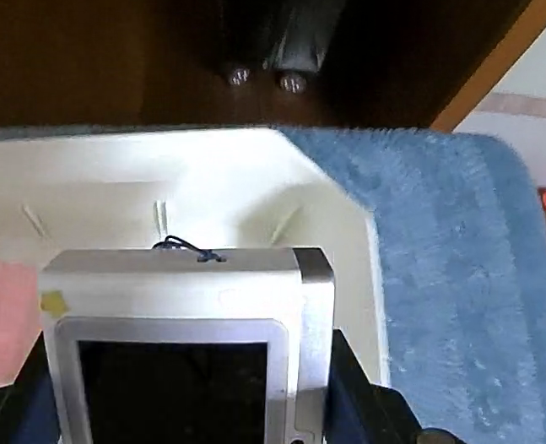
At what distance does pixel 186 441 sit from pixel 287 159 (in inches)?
4.18

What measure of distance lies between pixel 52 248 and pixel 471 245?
8.01 inches

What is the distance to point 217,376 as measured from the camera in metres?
0.09

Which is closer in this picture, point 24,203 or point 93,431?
point 93,431

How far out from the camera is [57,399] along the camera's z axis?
0.311ft

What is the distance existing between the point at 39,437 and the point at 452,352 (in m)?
0.20

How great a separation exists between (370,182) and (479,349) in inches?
3.92

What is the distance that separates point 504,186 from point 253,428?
22.7 centimetres

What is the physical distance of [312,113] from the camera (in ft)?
3.33

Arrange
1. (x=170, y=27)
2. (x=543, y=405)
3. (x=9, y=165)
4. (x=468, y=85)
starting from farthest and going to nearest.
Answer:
(x=170, y=27)
(x=468, y=85)
(x=543, y=405)
(x=9, y=165)

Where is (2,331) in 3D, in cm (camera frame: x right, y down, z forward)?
(-10.5, 4.4, 18.2)

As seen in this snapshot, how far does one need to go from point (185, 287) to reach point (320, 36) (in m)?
0.85

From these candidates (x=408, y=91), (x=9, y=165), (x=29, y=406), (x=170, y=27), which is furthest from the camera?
(x=170, y=27)

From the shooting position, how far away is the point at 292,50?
2.946 feet

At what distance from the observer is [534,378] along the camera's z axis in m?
0.24

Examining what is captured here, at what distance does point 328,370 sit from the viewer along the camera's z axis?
10.3 centimetres

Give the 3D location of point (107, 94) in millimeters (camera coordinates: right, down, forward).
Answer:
(-315, -248, 950)

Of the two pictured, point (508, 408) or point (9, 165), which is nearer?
point (9, 165)

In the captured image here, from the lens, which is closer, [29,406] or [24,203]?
[29,406]

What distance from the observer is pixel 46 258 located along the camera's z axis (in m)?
0.21

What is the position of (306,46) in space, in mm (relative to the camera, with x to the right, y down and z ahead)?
(66, -309, 890)

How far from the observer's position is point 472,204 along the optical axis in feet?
0.86

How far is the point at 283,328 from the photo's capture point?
9.3cm
